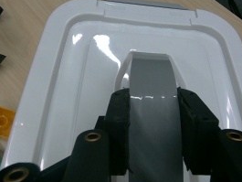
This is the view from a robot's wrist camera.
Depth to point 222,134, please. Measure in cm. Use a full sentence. Relative to the camera, point 222,134 sits at a depth of 6.9 cm.
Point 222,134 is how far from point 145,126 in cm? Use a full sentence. The Euclidean distance from point 145,126 to point 222,134 measures 3.3 cm.
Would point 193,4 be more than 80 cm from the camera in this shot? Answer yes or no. No.
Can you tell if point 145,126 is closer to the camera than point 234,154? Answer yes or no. No.
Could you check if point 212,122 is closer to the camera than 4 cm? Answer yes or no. No.
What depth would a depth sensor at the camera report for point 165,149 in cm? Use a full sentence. The distance from the camera to point 165,149 is 8.8 cm.
